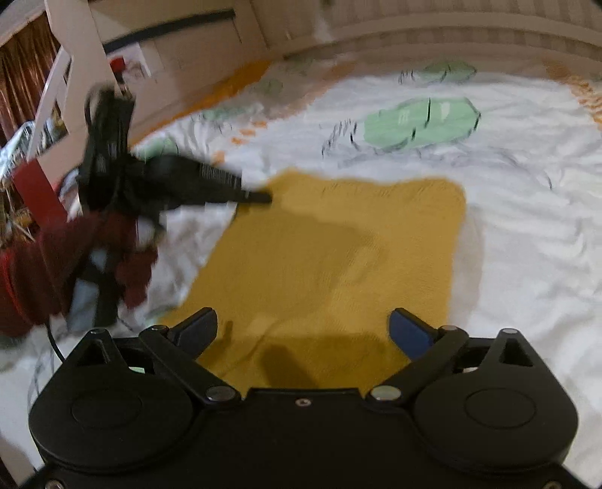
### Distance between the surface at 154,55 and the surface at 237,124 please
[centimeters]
The Euclidean distance from the surface at 154,55 to the surface at 237,124 measures 59.9 cm.

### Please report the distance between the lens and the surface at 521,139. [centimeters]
Seen from the camera, the surface at 521,139 lies at a depth of 28.8 cm.

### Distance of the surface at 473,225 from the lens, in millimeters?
The surface at 473,225 appears at a camera distance of 202 mm.

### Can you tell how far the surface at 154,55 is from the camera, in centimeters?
Along the camera's viewing axis, the surface at 154,55 is 82.0 cm out.

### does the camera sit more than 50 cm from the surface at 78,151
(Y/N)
Y

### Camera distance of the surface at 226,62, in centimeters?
Seen from the camera, the surface at 226,62 lies at a depth of 108.7 cm.

